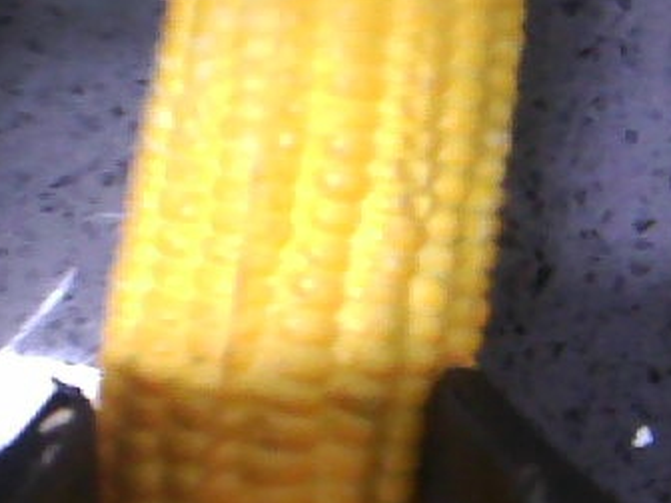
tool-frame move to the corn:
0.005 m to the right, 0.022 m up, 0.005 m forward
